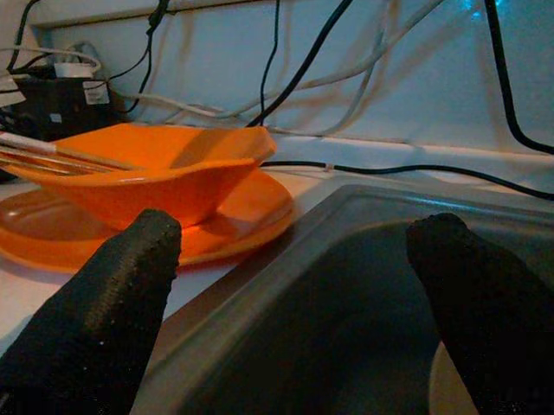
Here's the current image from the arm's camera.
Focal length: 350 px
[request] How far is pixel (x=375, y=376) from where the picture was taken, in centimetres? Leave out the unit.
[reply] 29.5
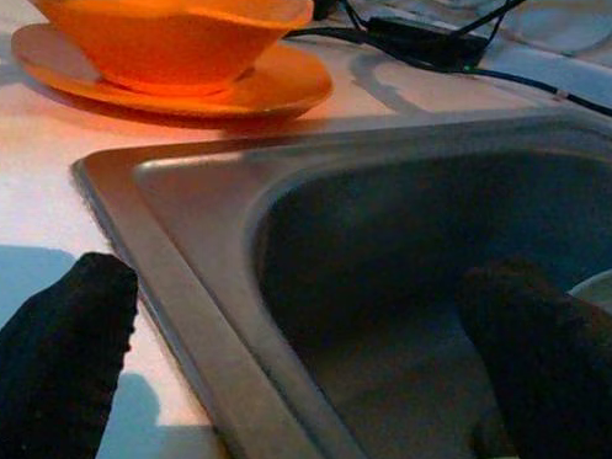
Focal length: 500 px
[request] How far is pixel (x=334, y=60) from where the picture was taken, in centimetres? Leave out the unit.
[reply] 50.9
